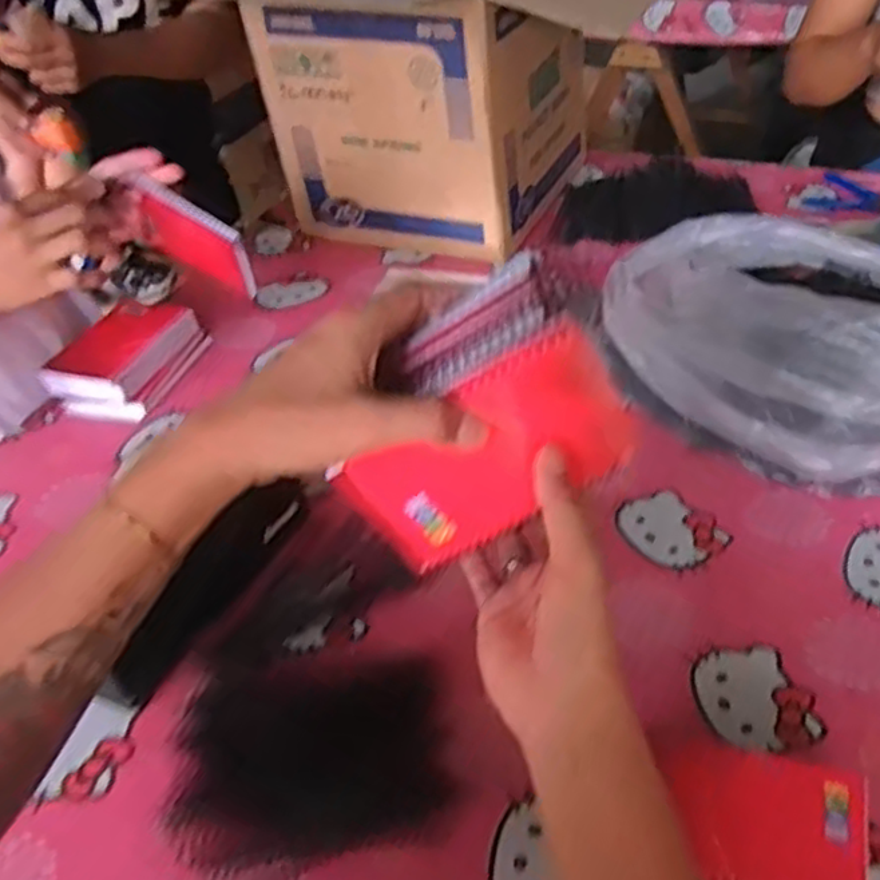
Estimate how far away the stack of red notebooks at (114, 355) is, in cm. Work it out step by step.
Opposite edges: (68, 413), (189, 308)
True span ≈ 15.9 cm
Apparent span = sqrt((189 - 68)^2 + (413 - 308)^2) = 160 px
Focal length ≈ 840 px
Distance = focal length * true span / apparent span = 840 * 15.9 / 160 = 83.5 cm
